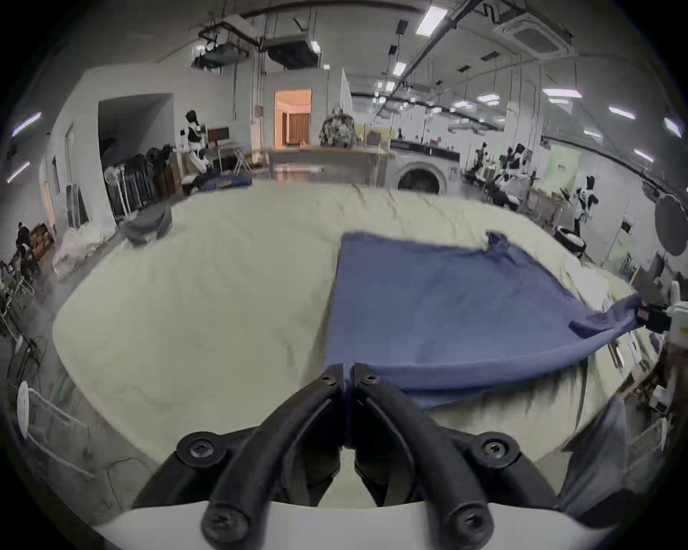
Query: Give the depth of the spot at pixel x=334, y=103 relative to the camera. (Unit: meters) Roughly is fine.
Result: Depth: 4.51 m.
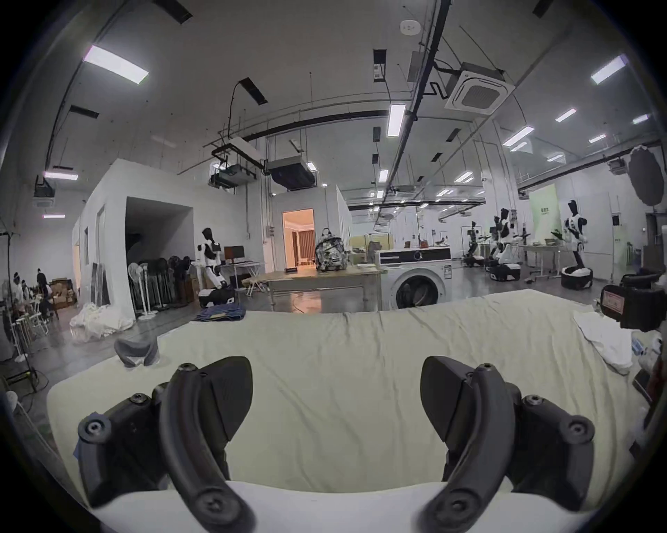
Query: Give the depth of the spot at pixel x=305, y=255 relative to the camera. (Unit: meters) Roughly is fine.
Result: Depth: 6.87 m.
